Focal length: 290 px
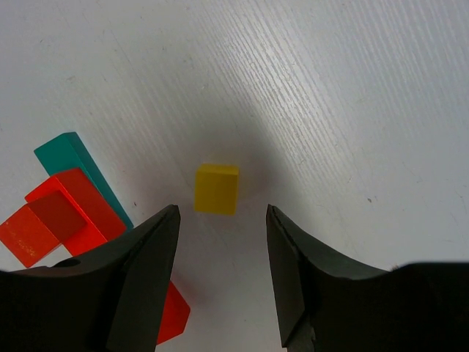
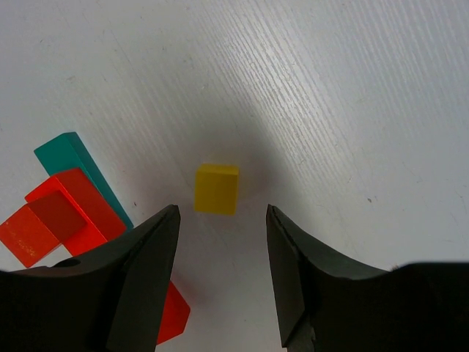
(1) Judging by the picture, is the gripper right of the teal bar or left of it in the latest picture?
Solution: right
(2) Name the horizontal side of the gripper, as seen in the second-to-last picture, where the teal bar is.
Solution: left
